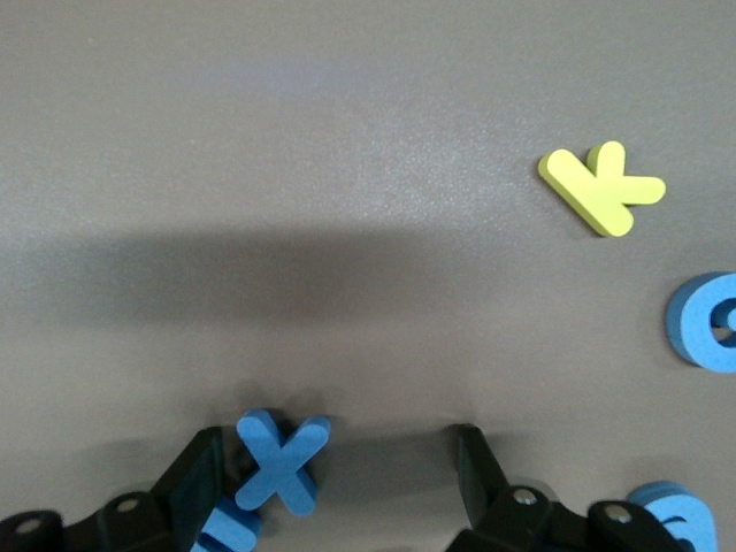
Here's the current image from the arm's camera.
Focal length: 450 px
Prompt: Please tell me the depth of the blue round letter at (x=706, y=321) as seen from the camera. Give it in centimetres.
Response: 13.6

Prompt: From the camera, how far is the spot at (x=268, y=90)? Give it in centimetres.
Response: 13.1

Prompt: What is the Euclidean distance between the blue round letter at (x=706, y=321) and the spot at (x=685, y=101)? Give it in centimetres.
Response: 6.8

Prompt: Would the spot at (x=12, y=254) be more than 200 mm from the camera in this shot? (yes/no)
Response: no

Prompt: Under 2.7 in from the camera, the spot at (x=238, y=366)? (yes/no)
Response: no

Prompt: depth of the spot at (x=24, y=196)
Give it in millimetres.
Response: 133

